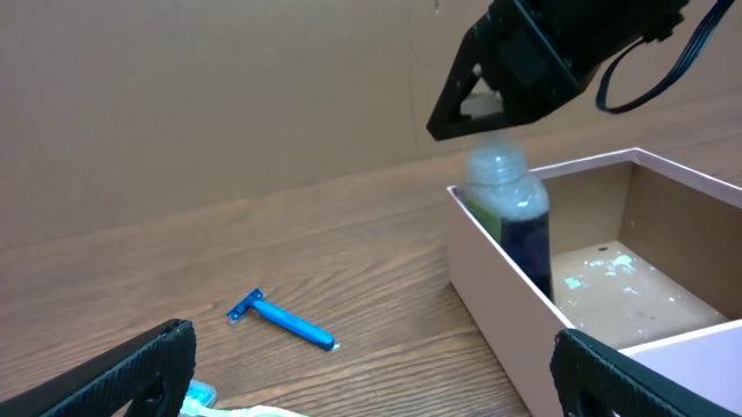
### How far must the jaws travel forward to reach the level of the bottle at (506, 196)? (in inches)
6.9 inches.

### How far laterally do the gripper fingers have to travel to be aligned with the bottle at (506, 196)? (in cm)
9.6 centimeters to the right.

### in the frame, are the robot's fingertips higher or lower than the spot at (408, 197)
Lower.

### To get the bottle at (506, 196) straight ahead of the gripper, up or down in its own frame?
Down.

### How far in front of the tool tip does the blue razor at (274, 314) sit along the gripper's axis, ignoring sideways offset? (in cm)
19.1 centimeters.

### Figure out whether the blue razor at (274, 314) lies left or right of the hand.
Left.

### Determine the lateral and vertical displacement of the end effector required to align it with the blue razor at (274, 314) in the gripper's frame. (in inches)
3.5 inches to the left, 6.4 inches down.

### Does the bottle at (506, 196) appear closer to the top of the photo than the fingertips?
Yes.

